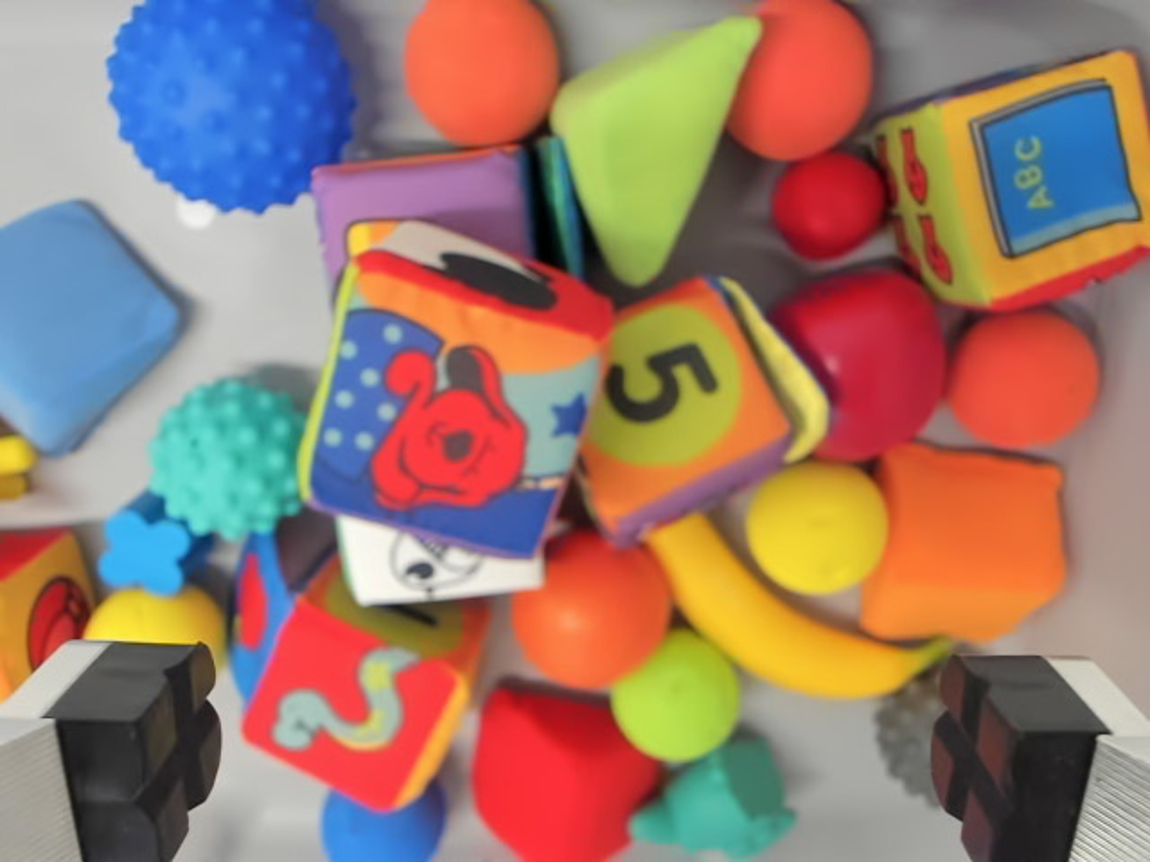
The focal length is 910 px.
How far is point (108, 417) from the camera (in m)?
0.430
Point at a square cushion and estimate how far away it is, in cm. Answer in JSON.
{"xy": [967, 539], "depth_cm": 41.9}
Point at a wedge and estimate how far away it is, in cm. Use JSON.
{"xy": [651, 130], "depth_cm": 31.4}
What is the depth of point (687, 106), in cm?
31.3
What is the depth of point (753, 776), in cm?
45.6
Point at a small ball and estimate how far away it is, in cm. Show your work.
Location: (816, 527)
Edges: (744, 528), (888, 528)
Size in the image = 888 - 744 = 144 px
Physical size ≈ 6.2 cm
Depth = focal length × physical size / size in the image = 910 × 6.2 / 144 = 39.2 cm
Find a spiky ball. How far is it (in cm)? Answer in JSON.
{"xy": [230, 90], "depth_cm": 31.6}
